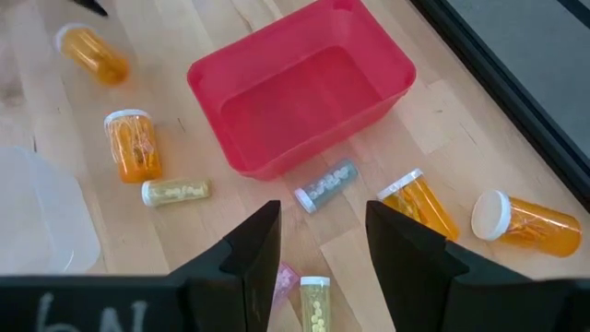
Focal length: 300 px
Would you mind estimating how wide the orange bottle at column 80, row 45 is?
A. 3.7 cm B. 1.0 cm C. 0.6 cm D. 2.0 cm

A

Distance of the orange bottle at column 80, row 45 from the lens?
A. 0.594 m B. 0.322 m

B

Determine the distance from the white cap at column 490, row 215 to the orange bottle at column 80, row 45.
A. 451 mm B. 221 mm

A

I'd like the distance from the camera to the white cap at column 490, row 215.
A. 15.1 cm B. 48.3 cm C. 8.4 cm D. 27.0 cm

D

